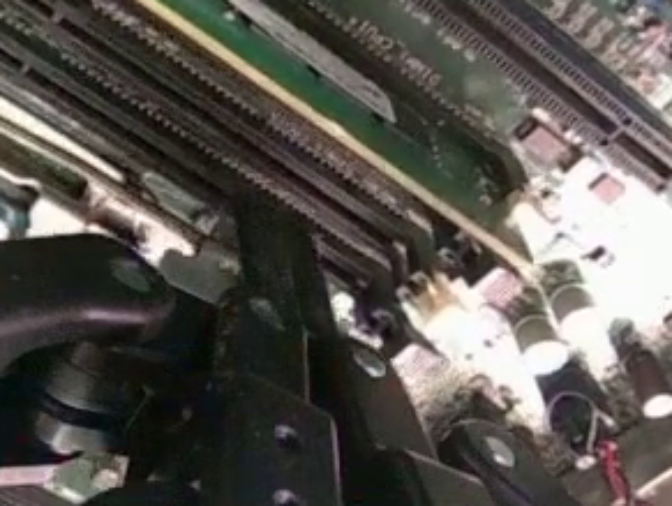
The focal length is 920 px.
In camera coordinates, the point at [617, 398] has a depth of 191 millimetres.
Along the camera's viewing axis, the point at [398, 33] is 151 millimetres out.
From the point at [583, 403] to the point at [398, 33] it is 81 millimetres.
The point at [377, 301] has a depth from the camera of 169 millimetres.
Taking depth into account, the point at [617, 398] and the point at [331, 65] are 97 millimetres apart.
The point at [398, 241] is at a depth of 167 millimetres.
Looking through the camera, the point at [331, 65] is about 136 millimetres away.
